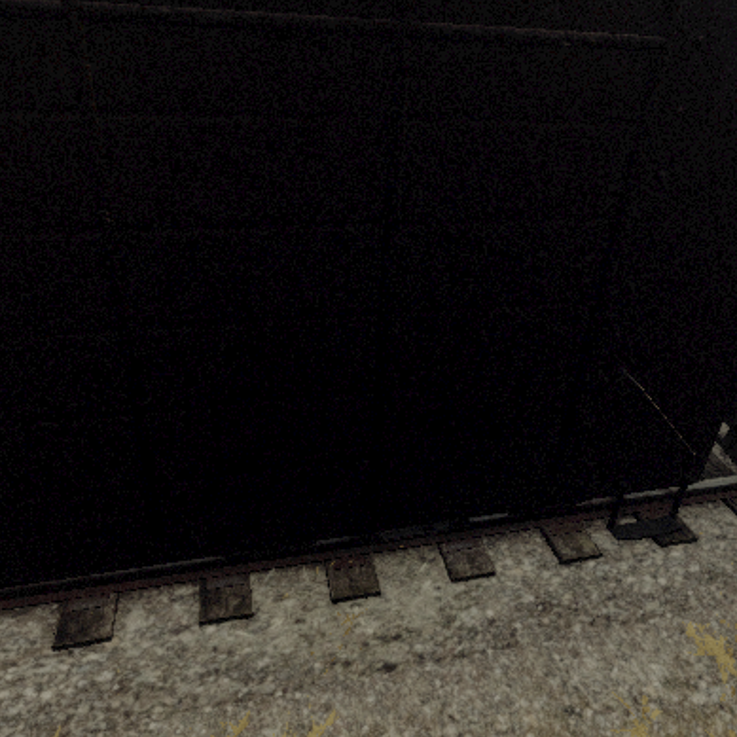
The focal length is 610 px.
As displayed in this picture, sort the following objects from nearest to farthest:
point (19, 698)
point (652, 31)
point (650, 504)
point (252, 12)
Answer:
point (252, 12), point (652, 31), point (19, 698), point (650, 504)

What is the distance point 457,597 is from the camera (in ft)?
16.9

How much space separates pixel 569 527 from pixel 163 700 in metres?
3.70

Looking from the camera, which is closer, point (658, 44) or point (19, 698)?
point (658, 44)

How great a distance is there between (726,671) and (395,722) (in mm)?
2671

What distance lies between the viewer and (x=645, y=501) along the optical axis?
6.03 m

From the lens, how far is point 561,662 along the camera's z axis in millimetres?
4860

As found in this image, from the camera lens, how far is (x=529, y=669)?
4798mm

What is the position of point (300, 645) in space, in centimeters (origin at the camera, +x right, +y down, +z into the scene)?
(-51, 211, 477)

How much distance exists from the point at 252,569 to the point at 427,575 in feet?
4.89

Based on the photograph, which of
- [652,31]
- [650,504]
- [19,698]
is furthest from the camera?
[650,504]

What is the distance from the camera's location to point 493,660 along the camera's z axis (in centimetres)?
485

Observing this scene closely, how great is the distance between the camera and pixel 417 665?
479 cm

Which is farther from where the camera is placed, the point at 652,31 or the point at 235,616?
the point at 235,616

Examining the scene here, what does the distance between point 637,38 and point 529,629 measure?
4.33 meters

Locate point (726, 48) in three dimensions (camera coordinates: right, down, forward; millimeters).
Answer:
(1821, -1624, 2946)

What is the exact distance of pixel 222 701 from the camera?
14.8 ft

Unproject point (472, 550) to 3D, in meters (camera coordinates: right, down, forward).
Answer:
(0.95, 1.63, 5.51)

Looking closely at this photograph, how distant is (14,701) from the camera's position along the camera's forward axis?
4354mm

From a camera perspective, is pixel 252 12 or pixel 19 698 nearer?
pixel 252 12

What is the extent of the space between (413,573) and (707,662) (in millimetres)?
2430

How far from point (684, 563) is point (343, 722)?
3.35 metres

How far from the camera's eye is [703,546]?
5.73 m
